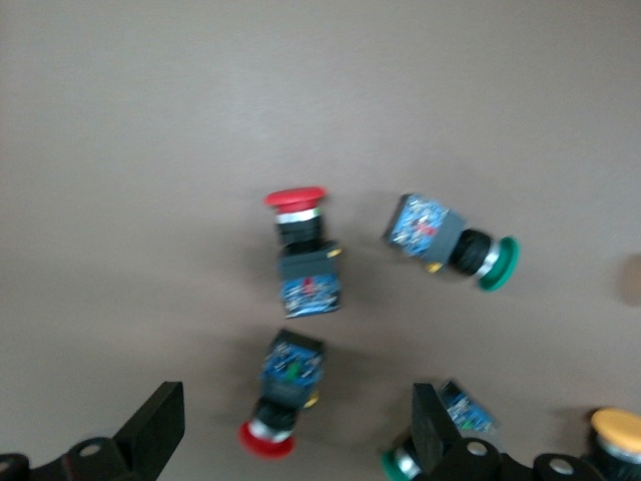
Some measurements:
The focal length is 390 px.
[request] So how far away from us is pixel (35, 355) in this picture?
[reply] approx. 27.1 cm
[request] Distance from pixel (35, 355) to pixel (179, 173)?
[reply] approx. 16.5 cm
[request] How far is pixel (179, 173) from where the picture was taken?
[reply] approx. 25.5 cm
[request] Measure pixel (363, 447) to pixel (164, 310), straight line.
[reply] approx. 17.6 cm
